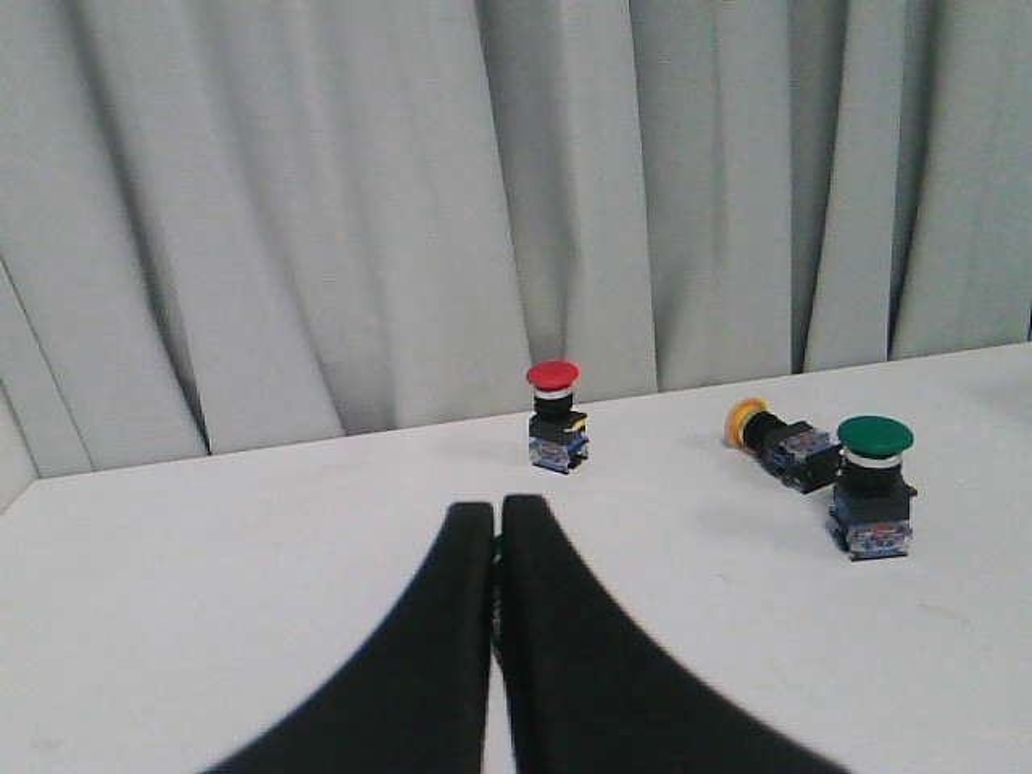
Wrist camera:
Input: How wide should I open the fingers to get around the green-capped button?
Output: Approximately 3.7 centimetres.
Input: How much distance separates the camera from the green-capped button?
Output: It's 43.2 centimetres away.
